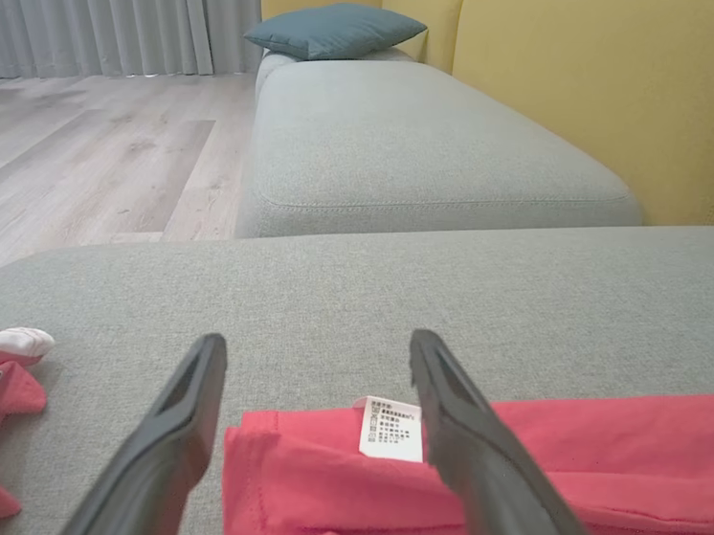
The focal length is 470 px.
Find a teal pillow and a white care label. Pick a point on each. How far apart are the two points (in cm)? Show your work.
Teal pillow: at (343, 30), depth ~ 152.4 cm
White care label: at (390, 439), depth ~ 19.5 cm
Gap across the image ~ 96.7 cm
Depth gap = 152.4 - 19.5 = 132.9 cm
Distance = sqrt(gap across the image**2 + depth gap**2) = sqrt(96.7**2 + 132.9**2) = 164.4 cm
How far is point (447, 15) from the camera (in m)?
1.484
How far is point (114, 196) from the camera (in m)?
1.483
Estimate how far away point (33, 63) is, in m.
3.325
